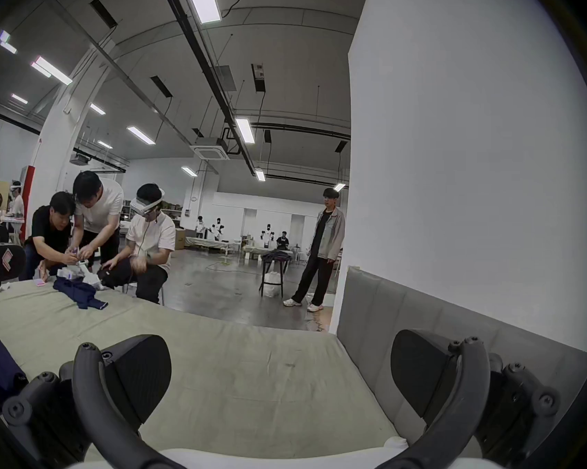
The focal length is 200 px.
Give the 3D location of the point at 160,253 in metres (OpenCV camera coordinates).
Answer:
(-0.972, 0.139, 1.221)

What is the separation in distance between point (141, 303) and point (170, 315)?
22.9cm

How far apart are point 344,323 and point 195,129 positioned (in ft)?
30.26

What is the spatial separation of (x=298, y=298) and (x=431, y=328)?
102.26 inches

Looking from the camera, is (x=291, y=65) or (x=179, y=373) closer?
(x=179, y=373)

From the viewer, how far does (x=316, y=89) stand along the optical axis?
468.3 centimetres

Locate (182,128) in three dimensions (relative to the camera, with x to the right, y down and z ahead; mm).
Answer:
(-4809, -4735, 6925)

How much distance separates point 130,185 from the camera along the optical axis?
8.22 m

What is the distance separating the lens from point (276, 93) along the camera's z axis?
5.06 m

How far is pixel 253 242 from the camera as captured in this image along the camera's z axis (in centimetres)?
844.1

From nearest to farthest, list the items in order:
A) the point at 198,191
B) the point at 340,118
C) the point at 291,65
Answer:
the point at 291,65 < the point at 340,118 < the point at 198,191

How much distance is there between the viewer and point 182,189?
8.66m

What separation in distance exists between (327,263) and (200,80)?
20.200 ft

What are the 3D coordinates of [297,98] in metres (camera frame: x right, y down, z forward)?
(0.185, -4.256, 5.218)

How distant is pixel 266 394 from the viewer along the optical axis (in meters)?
0.46

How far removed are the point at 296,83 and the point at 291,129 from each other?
170.2 cm

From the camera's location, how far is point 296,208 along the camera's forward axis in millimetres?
8808

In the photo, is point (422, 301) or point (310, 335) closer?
point (422, 301)

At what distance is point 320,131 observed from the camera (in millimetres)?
4506

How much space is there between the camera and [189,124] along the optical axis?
262.80 inches

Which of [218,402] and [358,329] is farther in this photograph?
[358,329]

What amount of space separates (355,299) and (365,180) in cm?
74.4

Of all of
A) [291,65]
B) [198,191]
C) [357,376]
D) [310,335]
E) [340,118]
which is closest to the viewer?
[357,376]
